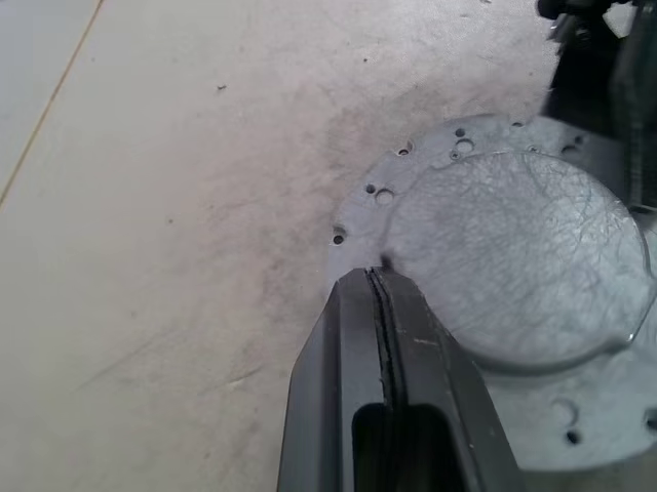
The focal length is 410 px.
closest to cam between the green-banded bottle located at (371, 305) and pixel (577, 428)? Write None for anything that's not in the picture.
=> None
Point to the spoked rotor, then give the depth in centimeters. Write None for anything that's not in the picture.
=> None
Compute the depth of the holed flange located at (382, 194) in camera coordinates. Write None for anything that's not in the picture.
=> Around 11.7 centimeters
